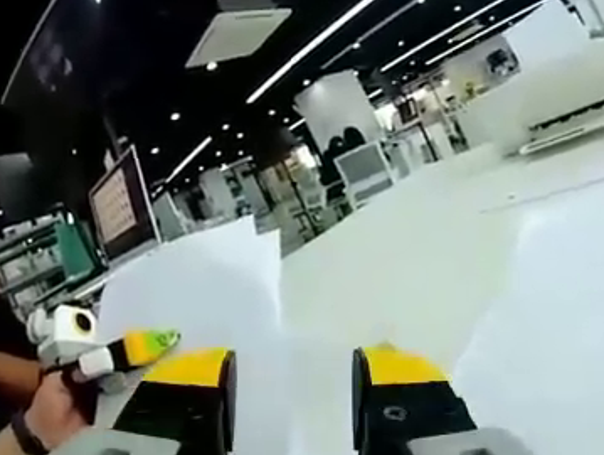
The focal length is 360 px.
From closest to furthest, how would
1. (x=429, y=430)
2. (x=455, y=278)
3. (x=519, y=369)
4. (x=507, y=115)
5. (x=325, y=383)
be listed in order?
(x=429, y=430), (x=519, y=369), (x=325, y=383), (x=455, y=278), (x=507, y=115)

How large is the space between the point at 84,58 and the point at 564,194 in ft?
3.12

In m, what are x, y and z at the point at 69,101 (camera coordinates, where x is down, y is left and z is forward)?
(-0.306, 0.595, 0.726)

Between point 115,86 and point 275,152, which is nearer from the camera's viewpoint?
point 115,86

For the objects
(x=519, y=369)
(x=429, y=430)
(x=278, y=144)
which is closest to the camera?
(x=429, y=430)

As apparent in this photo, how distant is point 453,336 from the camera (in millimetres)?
243

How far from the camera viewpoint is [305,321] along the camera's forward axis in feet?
1.36

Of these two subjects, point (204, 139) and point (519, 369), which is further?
point (204, 139)

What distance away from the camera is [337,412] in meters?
0.23

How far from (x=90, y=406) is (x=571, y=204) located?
544 millimetres

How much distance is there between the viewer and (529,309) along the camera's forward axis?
21.7cm

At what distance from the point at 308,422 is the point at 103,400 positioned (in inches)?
7.87

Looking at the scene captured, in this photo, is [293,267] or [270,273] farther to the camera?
[293,267]

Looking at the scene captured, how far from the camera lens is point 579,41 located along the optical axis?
1.930ft

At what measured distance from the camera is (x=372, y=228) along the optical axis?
27.27 inches

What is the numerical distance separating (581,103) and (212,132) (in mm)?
5057

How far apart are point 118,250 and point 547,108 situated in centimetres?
109.7

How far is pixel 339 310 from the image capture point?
396 millimetres

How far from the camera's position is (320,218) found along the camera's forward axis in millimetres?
4324

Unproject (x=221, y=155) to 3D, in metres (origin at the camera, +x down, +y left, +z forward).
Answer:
(-1.046, 1.194, 5.083)

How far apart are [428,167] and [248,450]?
103.0cm

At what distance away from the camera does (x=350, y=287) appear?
451 millimetres

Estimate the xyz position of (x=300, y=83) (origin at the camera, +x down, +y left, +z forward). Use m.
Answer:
(-2.253, 0.019, 5.263)
